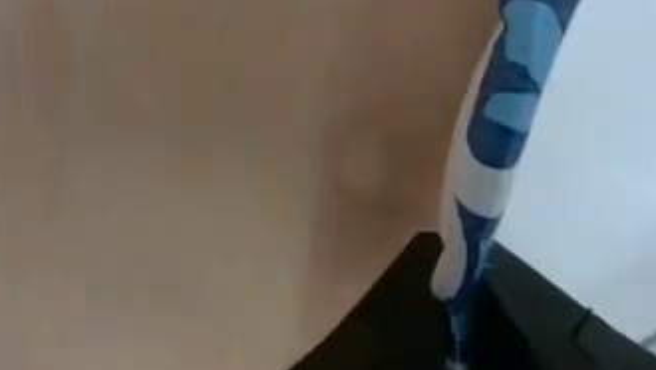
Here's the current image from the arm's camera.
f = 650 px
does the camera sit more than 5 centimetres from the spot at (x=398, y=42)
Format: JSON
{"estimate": true}
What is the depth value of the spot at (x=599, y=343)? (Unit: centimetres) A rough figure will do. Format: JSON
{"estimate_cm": 6}
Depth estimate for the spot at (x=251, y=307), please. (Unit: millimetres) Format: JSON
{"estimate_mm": 144}
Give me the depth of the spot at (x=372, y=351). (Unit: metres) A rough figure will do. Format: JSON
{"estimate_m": 0.06}
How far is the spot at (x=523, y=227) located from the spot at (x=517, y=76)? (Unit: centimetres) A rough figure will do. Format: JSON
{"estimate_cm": 7}
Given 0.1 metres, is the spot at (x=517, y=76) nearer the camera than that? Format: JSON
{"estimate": true}
